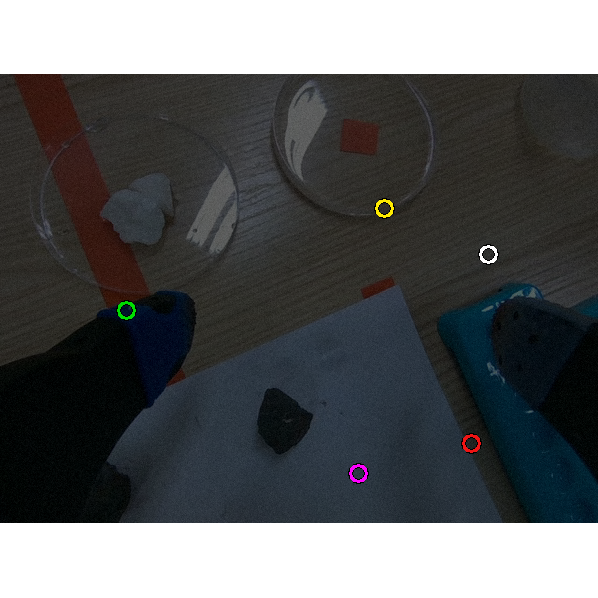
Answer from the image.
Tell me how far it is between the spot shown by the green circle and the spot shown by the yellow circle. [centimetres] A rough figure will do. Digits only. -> 16
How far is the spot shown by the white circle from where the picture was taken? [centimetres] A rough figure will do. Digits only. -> 22
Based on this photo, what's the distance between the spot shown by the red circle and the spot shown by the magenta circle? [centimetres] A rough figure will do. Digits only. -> 7
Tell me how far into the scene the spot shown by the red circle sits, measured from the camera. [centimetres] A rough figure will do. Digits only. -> 20
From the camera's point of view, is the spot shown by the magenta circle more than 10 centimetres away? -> yep
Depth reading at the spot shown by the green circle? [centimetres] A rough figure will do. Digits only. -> 9
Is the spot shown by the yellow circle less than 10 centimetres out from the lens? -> nope
